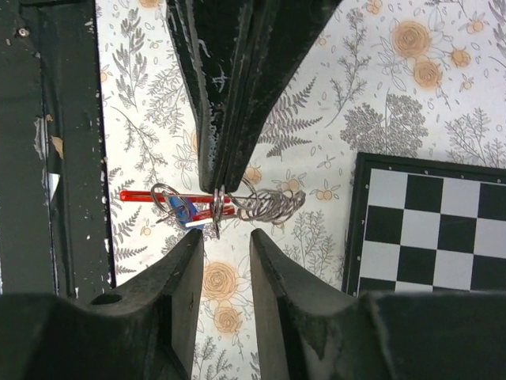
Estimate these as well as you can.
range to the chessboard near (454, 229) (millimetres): 331
